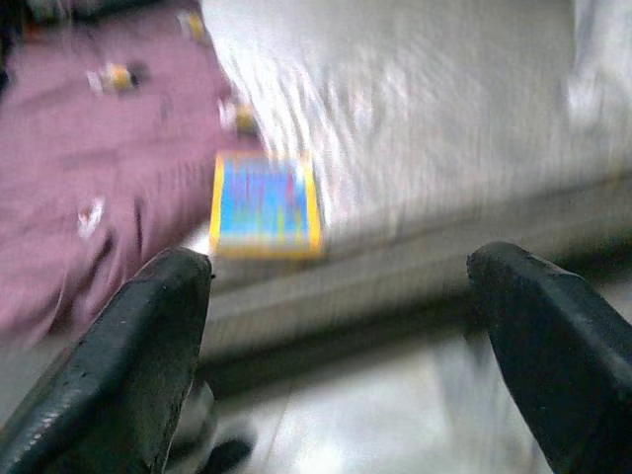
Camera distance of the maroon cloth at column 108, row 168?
about 69 centimeters
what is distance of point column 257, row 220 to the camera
about 59 centimeters
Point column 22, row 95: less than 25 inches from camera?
no
